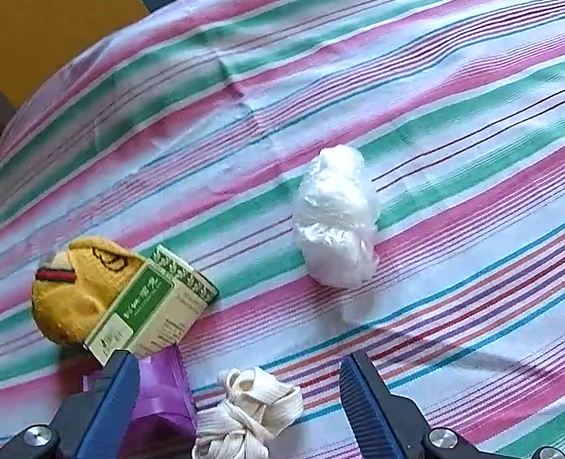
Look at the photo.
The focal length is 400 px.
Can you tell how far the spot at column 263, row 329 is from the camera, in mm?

approximately 198 mm

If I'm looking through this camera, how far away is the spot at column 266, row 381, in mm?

approximately 162 mm

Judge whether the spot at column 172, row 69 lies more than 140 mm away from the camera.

yes

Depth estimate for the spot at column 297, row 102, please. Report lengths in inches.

approximately 10.9 in

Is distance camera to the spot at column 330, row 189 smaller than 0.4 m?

yes

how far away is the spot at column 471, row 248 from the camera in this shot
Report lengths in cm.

approximately 18.4 cm

